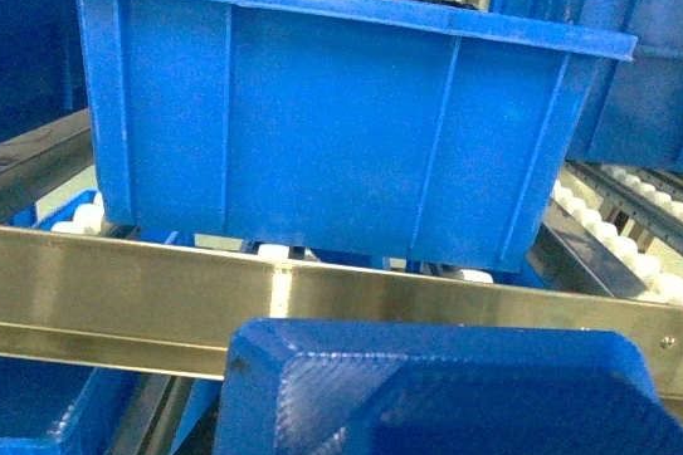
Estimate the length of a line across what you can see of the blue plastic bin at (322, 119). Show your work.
True size ≈ 30.2 cm
Edges: (90, 88), (563, 152)
Size in the image = √((563 - 90)² + (152 - 88)²) = 477 px
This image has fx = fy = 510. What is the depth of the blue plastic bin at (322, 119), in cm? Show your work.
Distance from the camera = focal length × true size / size in the image = 510 × 30.2 / 477 = 32.3 cm
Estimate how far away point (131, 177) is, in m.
0.339
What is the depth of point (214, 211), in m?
0.350
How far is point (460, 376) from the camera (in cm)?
7.0
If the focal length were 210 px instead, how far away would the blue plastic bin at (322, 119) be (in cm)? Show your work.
Distance from the camera = focal length × true size / size in the image = 210 × 30.2 / 477 = 13.3 cm
